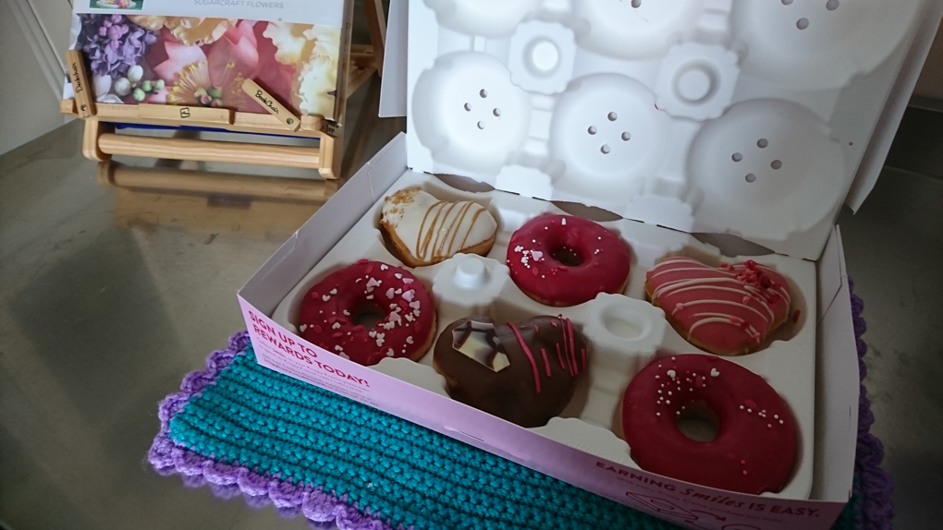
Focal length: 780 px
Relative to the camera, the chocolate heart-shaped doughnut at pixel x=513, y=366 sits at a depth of 16.6 inches.
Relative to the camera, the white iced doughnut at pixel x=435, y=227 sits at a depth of 20.2 inches.
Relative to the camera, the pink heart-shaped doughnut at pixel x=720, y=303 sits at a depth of 18.0 inches.
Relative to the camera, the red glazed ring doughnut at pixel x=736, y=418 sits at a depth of 16.0 inches.
